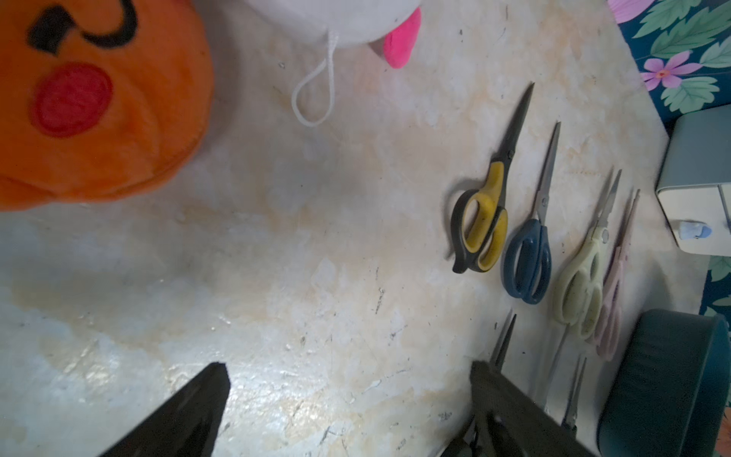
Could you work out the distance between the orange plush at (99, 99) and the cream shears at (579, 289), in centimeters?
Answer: Just about 38.4 cm.
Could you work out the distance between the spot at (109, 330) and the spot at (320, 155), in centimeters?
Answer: Just about 12.6 cm.
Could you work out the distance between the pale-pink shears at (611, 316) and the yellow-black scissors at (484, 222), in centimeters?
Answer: Just about 27.3 cm.
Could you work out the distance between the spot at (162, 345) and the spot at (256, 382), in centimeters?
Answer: Just about 5.0 cm.
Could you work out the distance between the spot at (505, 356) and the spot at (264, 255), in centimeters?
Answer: Just about 23.7 cm.
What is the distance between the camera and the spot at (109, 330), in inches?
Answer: That's 4.4 in.
